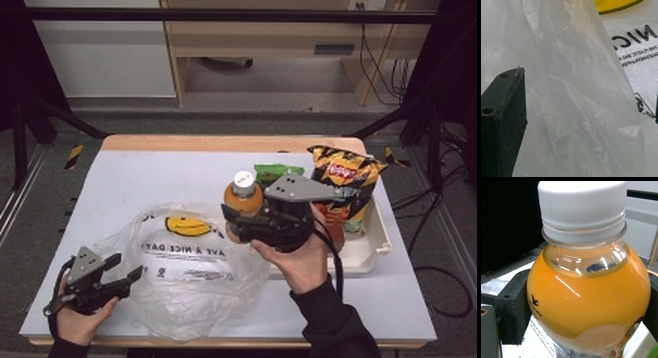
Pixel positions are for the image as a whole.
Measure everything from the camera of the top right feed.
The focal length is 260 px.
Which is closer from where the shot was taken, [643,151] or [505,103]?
[505,103]

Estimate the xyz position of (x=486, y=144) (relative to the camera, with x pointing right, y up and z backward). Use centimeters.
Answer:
(-2.3, -1.5, -7.2)

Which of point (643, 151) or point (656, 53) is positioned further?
point (656, 53)

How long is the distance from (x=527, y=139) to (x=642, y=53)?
115mm

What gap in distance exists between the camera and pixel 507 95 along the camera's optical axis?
82mm

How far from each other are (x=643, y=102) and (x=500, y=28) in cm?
12.0

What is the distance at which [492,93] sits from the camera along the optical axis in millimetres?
83

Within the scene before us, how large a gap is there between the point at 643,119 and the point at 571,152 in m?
0.06

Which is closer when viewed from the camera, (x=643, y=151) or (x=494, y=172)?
(x=494, y=172)

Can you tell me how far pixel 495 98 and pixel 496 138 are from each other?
14 mm

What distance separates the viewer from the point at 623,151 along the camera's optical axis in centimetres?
14.3

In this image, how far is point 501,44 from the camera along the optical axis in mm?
194

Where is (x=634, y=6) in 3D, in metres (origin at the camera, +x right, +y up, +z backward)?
(0.060, 0.076, -0.233)

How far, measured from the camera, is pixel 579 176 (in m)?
0.13

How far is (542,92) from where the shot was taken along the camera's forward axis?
170mm

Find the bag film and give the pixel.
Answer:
[562,49]

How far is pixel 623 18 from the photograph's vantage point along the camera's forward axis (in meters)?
0.23

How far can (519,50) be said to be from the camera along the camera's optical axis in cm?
18.7
